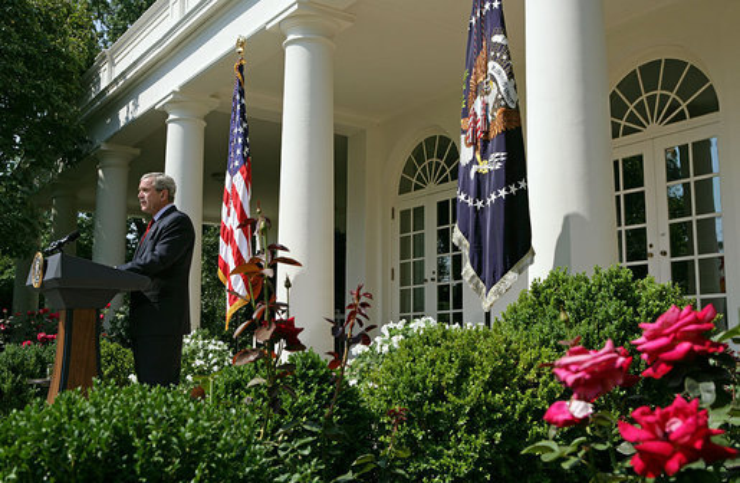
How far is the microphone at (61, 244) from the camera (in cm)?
404.7
